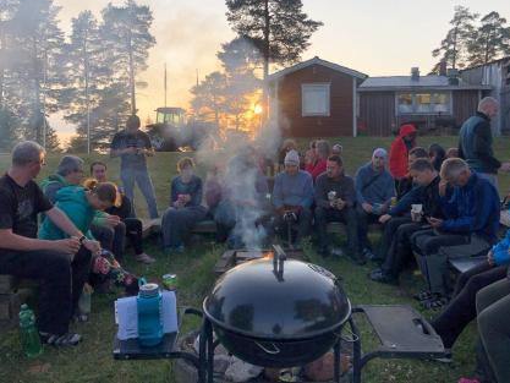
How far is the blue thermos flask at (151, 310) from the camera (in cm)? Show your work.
Edges: (147, 282), (151, 347)
Actual size ≈ 33.0 cm
Size in the image = sqrt((151 - 147)^2 + (347 - 282)^2) = 65 px
Focal length ≈ 500 px
Distance = focal length * actual size / size in the image = 500 * 33.0 / 65 = 253.8 cm
